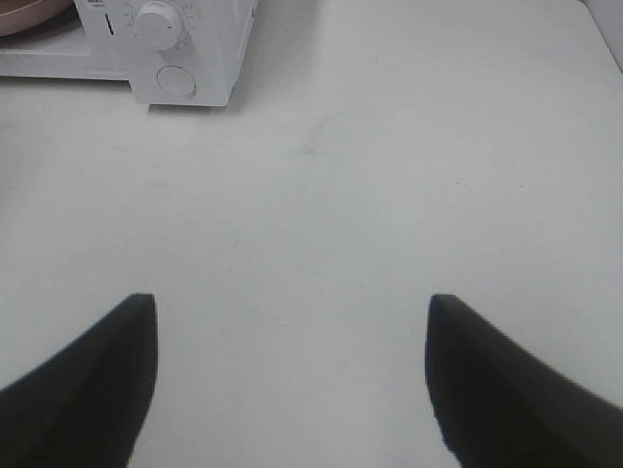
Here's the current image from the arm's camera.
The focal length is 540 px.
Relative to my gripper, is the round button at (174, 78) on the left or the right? Left
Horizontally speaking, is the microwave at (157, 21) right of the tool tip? Nope
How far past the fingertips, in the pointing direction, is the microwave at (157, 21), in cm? 36.5 centimetres
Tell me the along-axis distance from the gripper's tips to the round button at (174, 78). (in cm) 41.1 centimetres
